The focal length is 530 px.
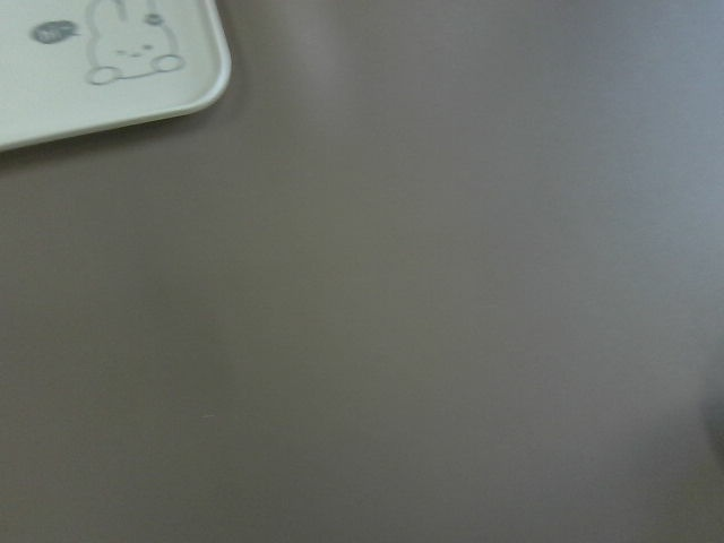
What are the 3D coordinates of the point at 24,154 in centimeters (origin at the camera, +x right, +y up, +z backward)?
(-20.7, 7.4, -32.1)

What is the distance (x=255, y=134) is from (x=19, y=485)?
0.24 meters

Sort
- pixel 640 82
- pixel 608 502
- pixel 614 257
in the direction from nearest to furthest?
pixel 608 502, pixel 614 257, pixel 640 82

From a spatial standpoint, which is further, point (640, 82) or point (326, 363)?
point (640, 82)

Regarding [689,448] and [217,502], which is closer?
[217,502]

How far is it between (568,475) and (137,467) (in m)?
0.24

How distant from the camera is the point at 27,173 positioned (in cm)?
31.8

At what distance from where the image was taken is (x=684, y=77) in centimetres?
36.7

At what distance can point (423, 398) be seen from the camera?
309 millimetres

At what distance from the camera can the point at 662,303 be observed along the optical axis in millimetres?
332

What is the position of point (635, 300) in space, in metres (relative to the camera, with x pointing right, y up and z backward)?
(0.172, -0.016, -0.331)

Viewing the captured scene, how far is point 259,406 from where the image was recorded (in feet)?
0.99

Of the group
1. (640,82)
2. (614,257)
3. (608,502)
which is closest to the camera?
(608,502)

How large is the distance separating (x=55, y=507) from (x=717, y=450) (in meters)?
0.38

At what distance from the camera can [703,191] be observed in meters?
0.35

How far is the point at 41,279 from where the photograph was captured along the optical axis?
0.31 metres

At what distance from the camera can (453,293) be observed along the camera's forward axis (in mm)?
323

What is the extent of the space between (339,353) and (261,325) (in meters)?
0.05

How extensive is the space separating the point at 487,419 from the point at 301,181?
0.18m

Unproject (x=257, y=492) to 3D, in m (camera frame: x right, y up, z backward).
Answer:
(-0.058, -0.121, -0.292)

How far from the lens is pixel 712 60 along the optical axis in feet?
1.22

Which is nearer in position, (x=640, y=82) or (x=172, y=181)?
(x=172, y=181)

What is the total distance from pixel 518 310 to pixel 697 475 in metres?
0.14
